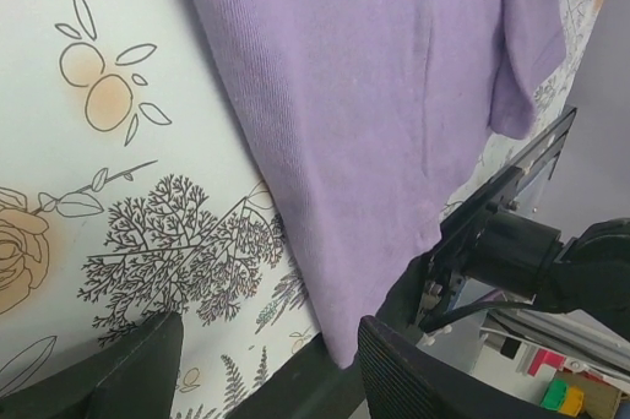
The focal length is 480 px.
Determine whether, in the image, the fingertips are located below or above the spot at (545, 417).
above
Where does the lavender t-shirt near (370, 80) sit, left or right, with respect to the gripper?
right
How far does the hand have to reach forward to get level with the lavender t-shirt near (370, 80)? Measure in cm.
9.0
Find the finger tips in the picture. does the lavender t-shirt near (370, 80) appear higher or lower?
higher
